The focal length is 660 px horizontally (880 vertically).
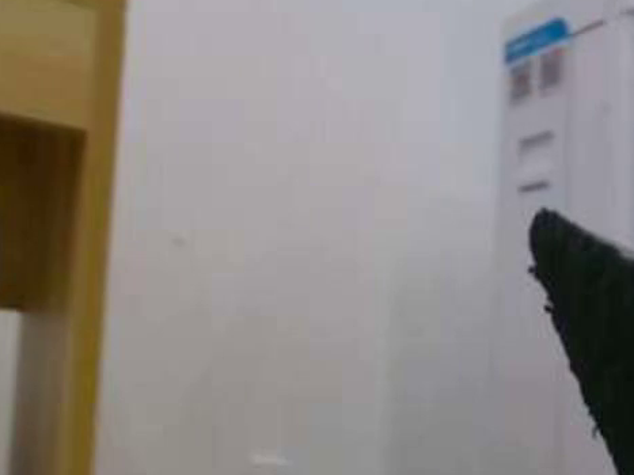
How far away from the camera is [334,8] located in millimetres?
1511

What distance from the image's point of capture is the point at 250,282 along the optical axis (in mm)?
1372

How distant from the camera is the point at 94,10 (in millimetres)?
505

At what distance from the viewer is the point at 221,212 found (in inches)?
53.13

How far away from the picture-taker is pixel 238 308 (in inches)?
53.35

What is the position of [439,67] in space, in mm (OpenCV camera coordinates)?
(287, -309, 1653)

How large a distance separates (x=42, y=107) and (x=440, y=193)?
1.257 m

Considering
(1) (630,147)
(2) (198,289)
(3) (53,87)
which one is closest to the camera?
(3) (53,87)

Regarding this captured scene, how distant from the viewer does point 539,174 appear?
1150mm

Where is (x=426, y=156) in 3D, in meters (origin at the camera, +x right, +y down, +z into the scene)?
(0.254, -0.144, 1.621)

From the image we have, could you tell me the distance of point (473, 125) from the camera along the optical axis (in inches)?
66.87

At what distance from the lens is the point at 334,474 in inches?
57.21

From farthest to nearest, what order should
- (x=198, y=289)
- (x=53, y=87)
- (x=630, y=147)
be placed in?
(x=198, y=289), (x=630, y=147), (x=53, y=87)

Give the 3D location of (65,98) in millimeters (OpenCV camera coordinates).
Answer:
(-195, -82, 492)

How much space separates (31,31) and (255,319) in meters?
0.932

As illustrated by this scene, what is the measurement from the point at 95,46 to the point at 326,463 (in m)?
1.073

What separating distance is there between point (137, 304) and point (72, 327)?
0.770 meters

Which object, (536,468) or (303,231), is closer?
(536,468)

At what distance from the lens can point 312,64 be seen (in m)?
1.477

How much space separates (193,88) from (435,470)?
863mm

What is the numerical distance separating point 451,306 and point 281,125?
1.755 ft

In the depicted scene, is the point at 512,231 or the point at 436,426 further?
the point at 436,426

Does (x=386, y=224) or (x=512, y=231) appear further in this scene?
(x=386, y=224)
